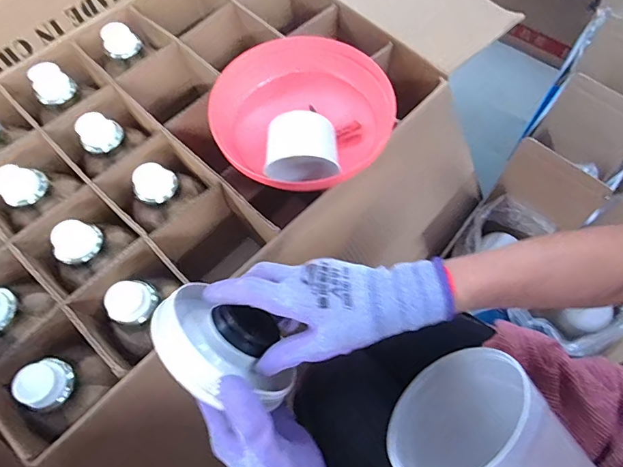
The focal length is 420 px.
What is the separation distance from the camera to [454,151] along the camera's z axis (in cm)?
66.1

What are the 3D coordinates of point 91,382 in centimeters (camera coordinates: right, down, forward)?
(-24.7, 16.9, 49.5)

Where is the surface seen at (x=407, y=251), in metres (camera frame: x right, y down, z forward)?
(0.152, 0.029, 0.648)

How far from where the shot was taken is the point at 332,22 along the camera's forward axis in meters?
0.682

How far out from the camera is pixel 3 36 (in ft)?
2.448

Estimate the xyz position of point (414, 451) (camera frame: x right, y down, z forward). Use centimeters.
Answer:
(9.4, 19.7, 36.7)

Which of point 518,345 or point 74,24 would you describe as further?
point 74,24

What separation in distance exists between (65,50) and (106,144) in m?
0.198

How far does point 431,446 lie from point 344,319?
0.164m

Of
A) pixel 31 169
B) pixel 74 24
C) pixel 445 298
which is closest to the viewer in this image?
pixel 445 298

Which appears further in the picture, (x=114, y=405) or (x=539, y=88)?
(x=539, y=88)

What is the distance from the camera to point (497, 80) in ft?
3.352

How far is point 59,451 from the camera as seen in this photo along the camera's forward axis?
441mm

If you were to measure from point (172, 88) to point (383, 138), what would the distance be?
0.389 metres

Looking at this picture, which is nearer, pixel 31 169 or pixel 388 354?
pixel 388 354

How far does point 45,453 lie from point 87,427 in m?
0.039

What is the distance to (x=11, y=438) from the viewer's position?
43.7 centimetres

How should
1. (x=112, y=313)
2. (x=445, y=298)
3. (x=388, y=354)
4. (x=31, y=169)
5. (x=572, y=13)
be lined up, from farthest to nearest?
1. (x=572, y=13)
2. (x=31, y=169)
3. (x=112, y=313)
4. (x=388, y=354)
5. (x=445, y=298)

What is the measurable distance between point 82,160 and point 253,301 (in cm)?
44.1

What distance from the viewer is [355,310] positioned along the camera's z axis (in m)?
0.314

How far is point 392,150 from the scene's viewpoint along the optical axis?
24.56 inches

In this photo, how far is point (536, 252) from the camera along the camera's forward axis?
32.7cm

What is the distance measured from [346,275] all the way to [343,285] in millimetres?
10
